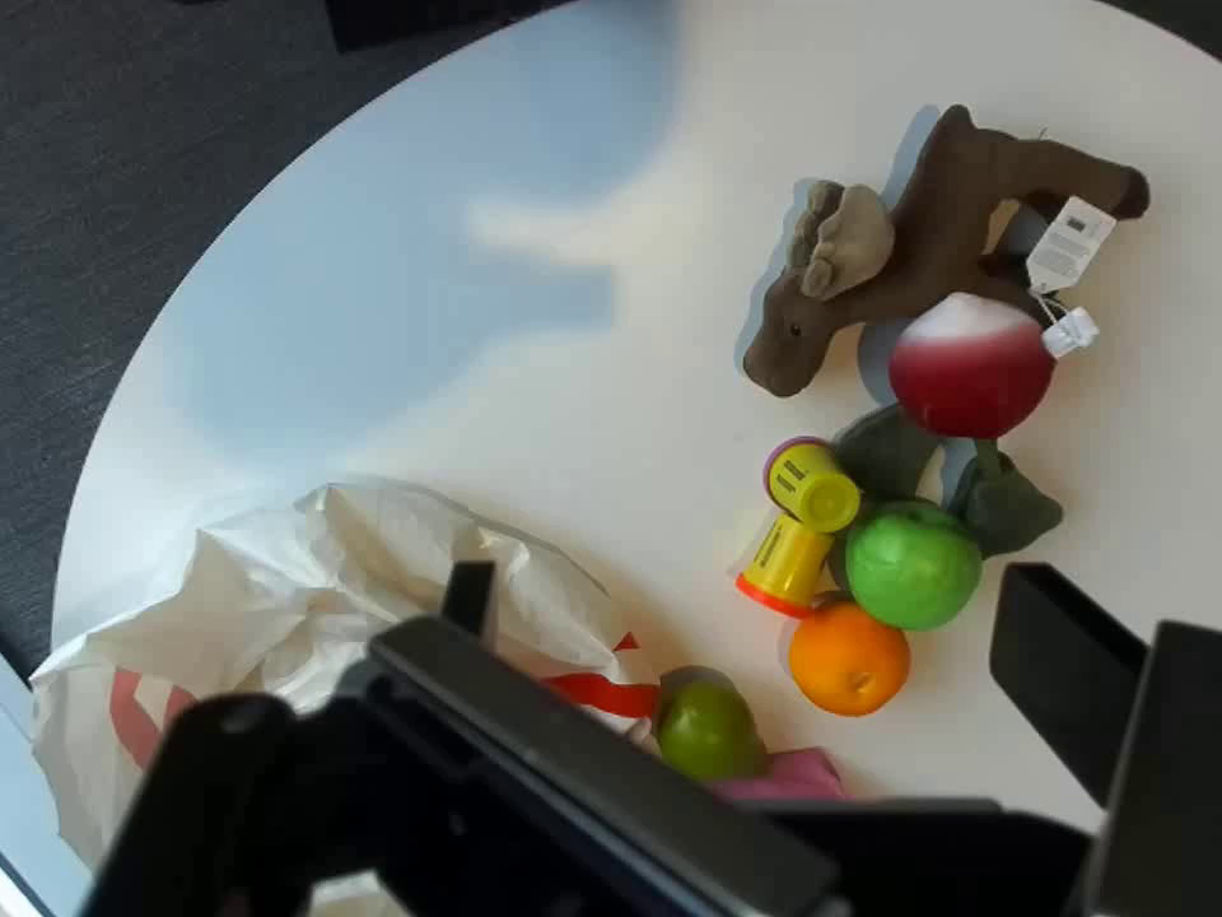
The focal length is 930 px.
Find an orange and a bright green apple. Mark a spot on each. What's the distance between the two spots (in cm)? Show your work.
Orange: pixel (850, 659), depth ≈ 58.0 cm
Bright green apple: pixel (913, 567), depth ≈ 54.1 cm
Difference across the image ≈ 6.6 cm
Depth difference = 58.0 − 54.1 = 3.9 cm
Total distance = √(difference across the image² + depth difference²) = √(6.6² + 3.9²) = 7.7 cm
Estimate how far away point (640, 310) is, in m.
0.564
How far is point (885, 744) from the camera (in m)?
0.670
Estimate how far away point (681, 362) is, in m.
0.575
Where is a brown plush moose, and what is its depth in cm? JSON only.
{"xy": [941, 242], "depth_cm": 50.3}
